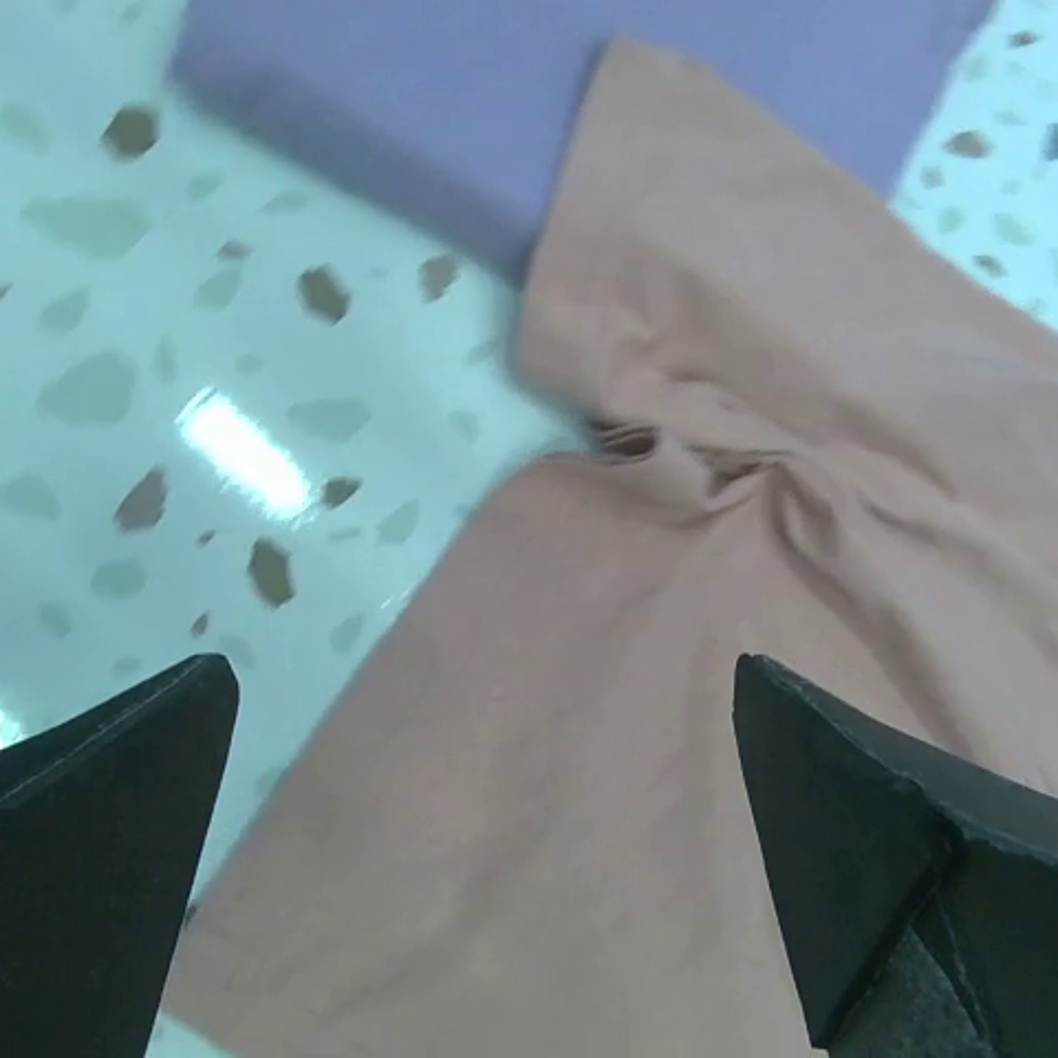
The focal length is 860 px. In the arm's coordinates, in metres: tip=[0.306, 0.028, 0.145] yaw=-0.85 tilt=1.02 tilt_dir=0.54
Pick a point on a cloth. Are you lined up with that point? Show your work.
Cloth: at (889, 490)
Spot straight below the gripper: (380, 674)
Error right in the image ≈ 0.195 m
Error up in the image ≈ 0.071 m
Image right, in the arm's axes = (cos(yaw), sin(yaw)) = (cos(-0.85), sin(-0.85)) = (0.660, -0.751)
Image up, in the arm's axes = (-sin(yaw), cos(yaw)) = (0.751, 0.660)
Move = error right × image right + error up × image up = 0.195 × (0.660, -0.751) + 0.071 × (0.751, 0.660) = (0.182, -0.100) m
New position = tip + move = (0.306, 0.028) + (0.182, -0.100) = (0.488, -0.072) m
Length of the move = √(0.182² + (-0.100)²) = 0.208 m
Lined up (within 0.02 m)? 0.208 ≥ 0.02, so no
